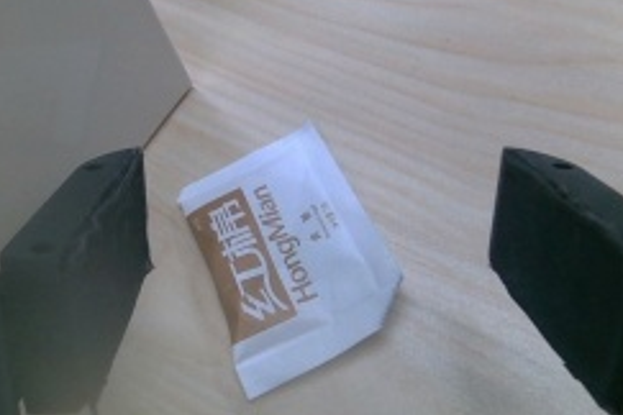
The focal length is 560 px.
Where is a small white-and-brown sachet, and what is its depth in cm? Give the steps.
Pixel: (288, 257)
Endpoints: (221, 292), (367, 217)
Apparent span = sqrt((367 - 221)**2 + (292 - 217)**2) = 164 px
True span ~ 4.6 cm
Depth = focal length * true span / apparent span = 560 * 4.6 / 164 = 15.7 cm
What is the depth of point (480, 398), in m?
0.133
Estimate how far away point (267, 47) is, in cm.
20.7
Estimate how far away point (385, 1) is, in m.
0.206
